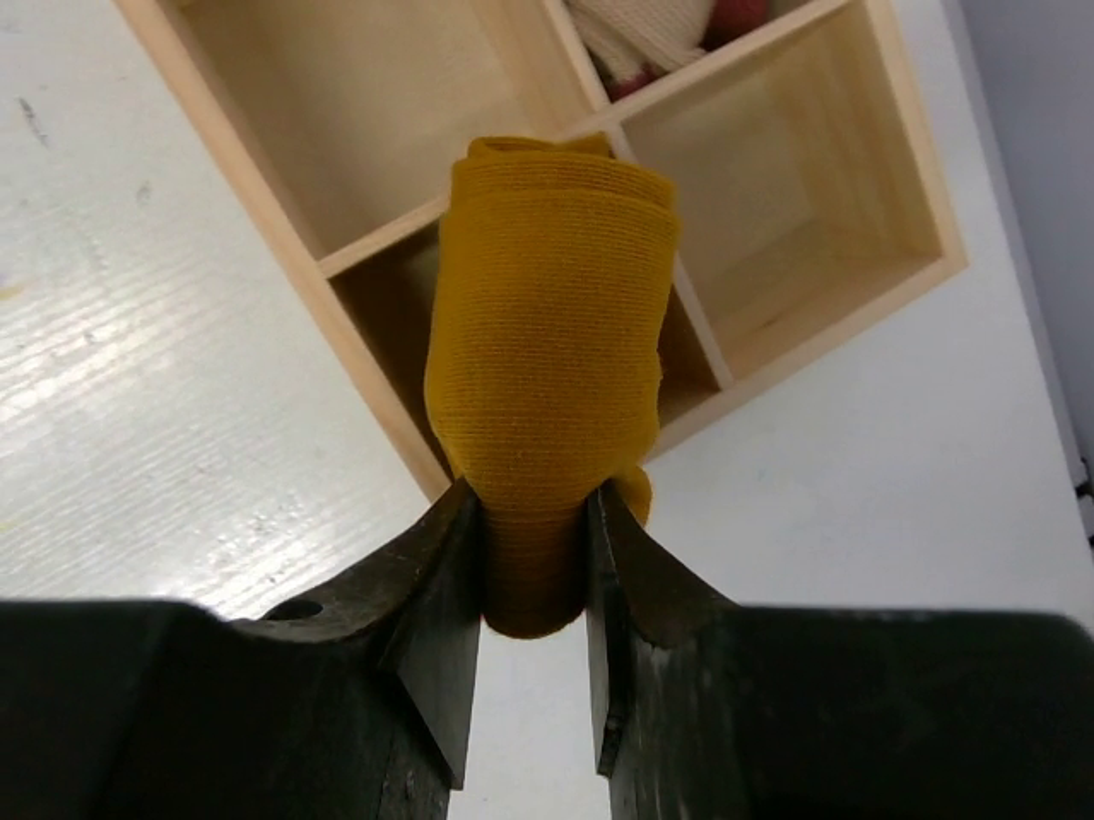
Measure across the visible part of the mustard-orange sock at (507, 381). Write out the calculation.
Physical size ~ 4.4 cm
Edges: (424, 373), (657, 397)
Apparent size = sqrt((657 - 424)**2 + (397 - 373)**2) = 234 px
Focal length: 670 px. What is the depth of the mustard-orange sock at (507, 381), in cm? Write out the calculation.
Distance from the camera = focal length * physical size / apparent size = 670 * 4.4 / 234 = 12.6 cm
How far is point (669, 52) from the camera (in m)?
0.160
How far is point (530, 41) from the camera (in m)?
0.174
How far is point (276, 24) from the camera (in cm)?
17.8
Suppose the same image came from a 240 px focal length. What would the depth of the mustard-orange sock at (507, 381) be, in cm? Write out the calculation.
Distance from the camera = focal length * physical size / apparent size = 240 * 4.4 / 234 = 4.5 cm
